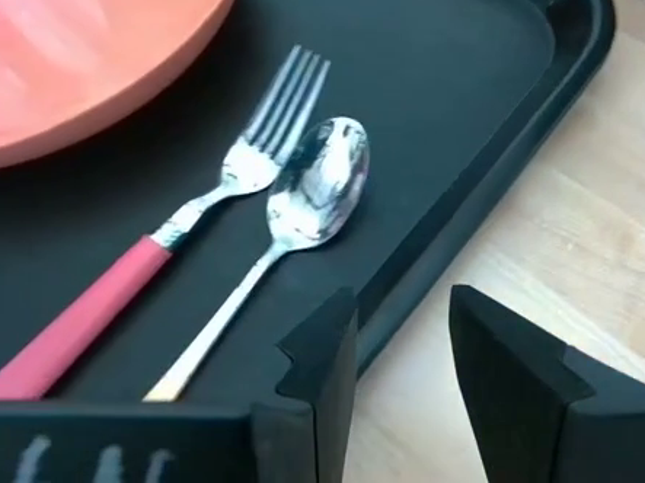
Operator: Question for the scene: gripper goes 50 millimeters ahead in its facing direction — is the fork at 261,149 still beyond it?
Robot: yes
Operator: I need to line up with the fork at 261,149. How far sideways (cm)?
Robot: 5.2 centimeters left
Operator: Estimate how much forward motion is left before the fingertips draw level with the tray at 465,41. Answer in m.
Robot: 0.153 meters
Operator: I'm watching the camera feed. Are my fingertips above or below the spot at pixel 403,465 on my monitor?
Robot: above
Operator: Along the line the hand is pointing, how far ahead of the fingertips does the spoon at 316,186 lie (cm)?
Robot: 8.1 centimeters
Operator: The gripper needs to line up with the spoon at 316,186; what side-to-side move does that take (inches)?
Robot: 1.0 inches left
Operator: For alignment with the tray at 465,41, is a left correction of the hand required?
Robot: no
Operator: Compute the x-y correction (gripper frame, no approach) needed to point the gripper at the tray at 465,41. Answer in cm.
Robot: 4.3 centimeters right; 5.9 centimeters up
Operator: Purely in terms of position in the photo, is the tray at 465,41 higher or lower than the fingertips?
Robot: higher
